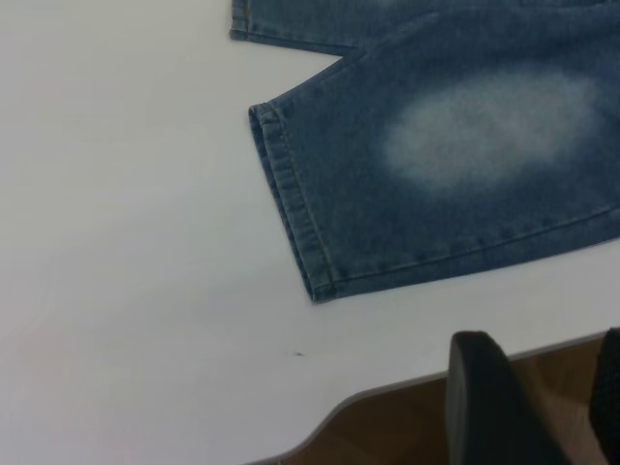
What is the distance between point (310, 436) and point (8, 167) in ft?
1.138

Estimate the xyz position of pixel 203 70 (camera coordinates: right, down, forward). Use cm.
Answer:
(-10.0, -14.9, 52.7)

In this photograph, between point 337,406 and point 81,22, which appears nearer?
point 337,406

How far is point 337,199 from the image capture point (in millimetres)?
449

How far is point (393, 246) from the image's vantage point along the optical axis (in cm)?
42.6

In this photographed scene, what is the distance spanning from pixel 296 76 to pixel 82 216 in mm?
211

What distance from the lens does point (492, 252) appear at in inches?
16.33

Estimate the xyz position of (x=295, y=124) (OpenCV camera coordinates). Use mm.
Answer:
(-17, -93, 483)

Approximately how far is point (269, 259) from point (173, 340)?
0.290 ft

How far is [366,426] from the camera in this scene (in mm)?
382

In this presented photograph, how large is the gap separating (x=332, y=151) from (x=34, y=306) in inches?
9.97

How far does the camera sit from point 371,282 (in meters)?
0.414

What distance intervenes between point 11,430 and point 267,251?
0.210 meters

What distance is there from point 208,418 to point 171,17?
1.207ft

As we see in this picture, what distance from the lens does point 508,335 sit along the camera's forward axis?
39.1 centimetres

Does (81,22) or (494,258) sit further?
(81,22)

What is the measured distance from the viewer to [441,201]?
437 millimetres

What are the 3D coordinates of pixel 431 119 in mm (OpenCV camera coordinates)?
(90, -94, 468)

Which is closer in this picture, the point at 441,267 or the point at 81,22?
the point at 441,267

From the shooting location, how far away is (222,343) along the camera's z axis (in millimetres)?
411

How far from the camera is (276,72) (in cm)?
51.2
